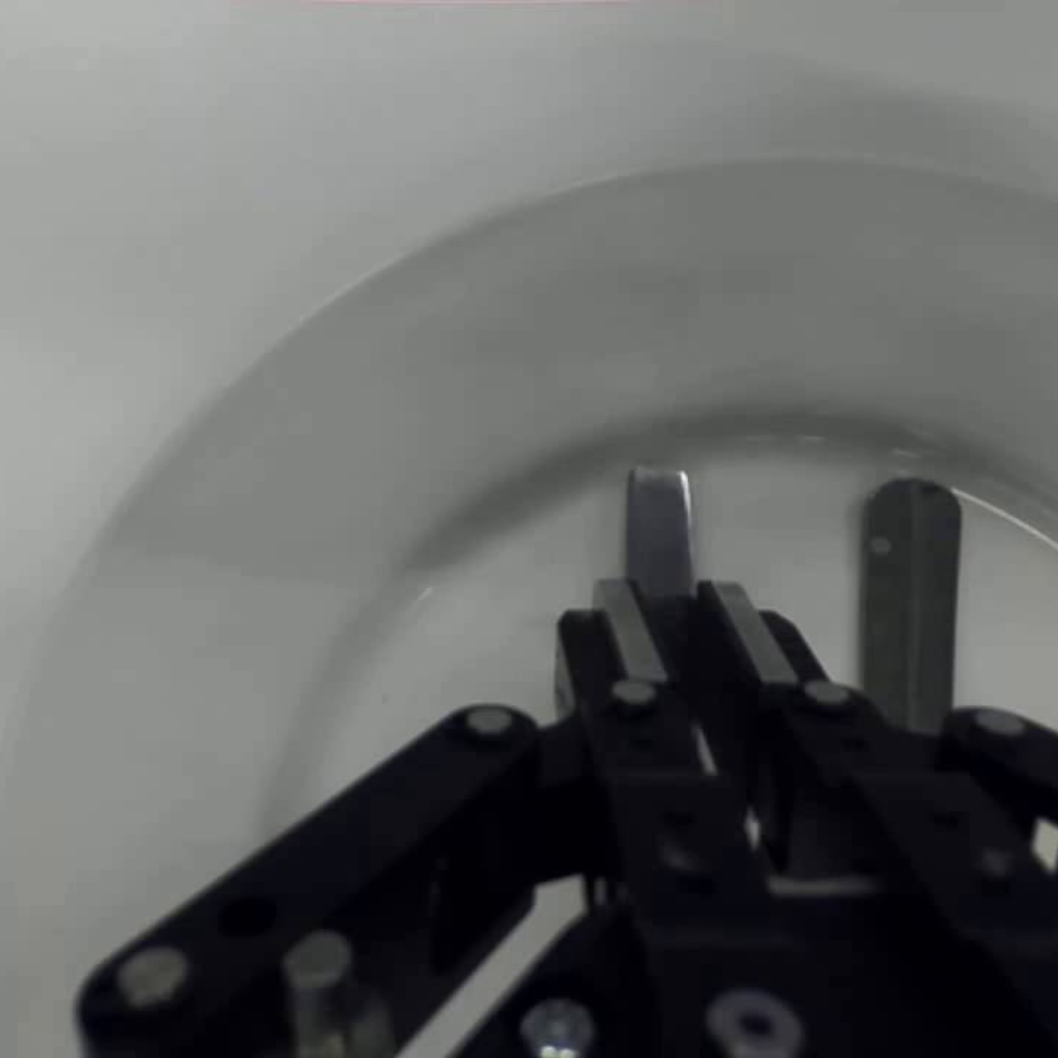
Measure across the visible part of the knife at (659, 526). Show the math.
Actual size ≈ 2.2 cm
Edges: (659, 470), (659, 600)
Size in pixels = 600 - 470 = 130 px
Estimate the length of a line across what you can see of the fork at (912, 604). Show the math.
Actual size ≈ 1.6 cm
Edges: (859, 601), (957, 607)
Size in pixels = √((957 - 859)² + (607 - 601)²) = 98 px
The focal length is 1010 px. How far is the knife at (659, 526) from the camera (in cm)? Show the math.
Distance from the camera = focal length × actual size / size in pixels = 1010 × 2.2 / 130 = 17.1 cm
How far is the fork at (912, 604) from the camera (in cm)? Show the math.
Distance from the camera = focal length × actual size / size in pixels = 1010 × 1.6 / 98 = 16.5 cm
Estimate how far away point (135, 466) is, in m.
0.189
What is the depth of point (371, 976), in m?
0.095
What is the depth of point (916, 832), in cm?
9.2
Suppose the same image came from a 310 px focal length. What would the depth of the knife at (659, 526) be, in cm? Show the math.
Distance from the camera = focal length × actual size / size in pixels = 310 × 2.2 / 130 = 5.2 cm
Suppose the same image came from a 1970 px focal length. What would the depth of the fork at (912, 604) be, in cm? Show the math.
Distance from the camera = focal length × actual size / size in pixels = 1970 × 1.6 / 98 = 32.2 cm
